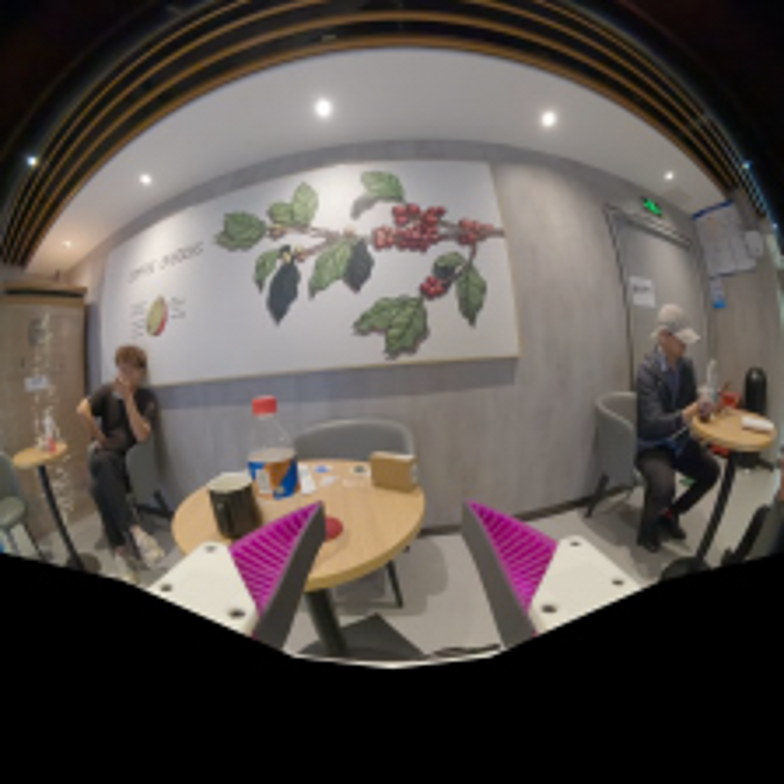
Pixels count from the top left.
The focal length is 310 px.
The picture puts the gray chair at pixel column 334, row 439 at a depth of one thousand four hundred seventy-one millimetres.
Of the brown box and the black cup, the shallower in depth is the black cup.
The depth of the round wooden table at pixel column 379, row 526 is four hundred ninety-four millimetres.
